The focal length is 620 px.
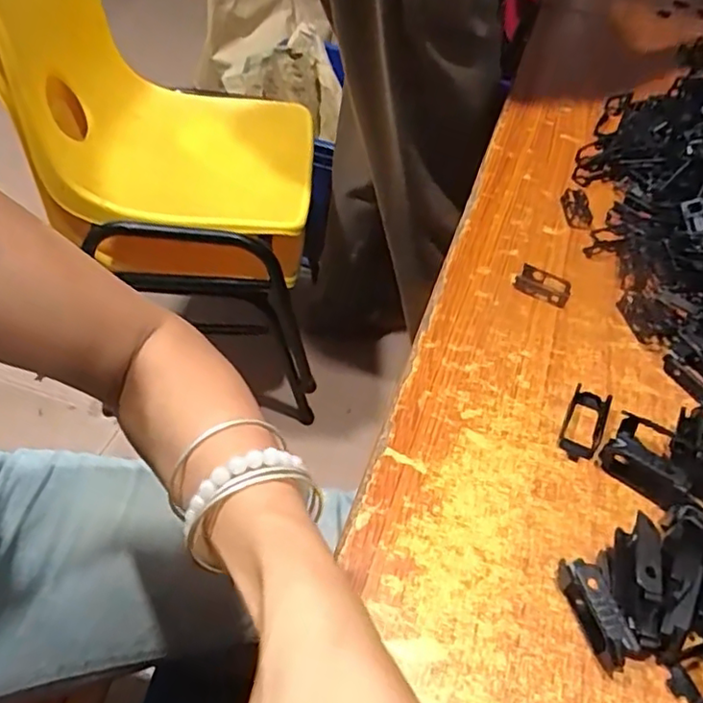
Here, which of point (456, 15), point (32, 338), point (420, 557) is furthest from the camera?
point (456, 15)

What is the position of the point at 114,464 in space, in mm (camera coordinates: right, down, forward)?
(-184, 88, 477)

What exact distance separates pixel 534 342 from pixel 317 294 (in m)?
0.774

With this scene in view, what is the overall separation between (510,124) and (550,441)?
1.232ft

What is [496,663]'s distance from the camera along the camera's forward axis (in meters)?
0.290

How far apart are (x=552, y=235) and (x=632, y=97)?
0.245 meters

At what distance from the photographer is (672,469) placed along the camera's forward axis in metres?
0.340

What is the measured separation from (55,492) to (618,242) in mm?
467

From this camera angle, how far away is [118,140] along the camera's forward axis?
856 millimetres

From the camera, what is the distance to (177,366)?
0.988ft

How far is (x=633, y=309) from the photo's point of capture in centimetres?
44.5

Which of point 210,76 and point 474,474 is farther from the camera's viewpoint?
point 210,76

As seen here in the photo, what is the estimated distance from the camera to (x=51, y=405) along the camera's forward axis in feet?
3.440

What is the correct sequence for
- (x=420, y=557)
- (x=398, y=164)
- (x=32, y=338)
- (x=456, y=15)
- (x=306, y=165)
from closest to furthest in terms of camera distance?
(x=32, y=338) < (x=420, y=557) < (x=456, y=15) < (x=398, y=164) < (x=306, y=165)

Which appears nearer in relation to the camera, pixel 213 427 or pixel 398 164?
pixel 213 427

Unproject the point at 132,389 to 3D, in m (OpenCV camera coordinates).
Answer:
(-0.106, 0.018, 0.298)

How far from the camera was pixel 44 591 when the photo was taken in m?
0.406

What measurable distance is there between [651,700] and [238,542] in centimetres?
20.8

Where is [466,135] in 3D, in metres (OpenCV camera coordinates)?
(0.130, -0.243, 0.694)

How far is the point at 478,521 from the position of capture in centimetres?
33.9

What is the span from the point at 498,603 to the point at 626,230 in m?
0.327

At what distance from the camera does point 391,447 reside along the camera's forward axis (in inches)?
14.41

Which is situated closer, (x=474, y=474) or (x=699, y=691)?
(x=699, y=691)
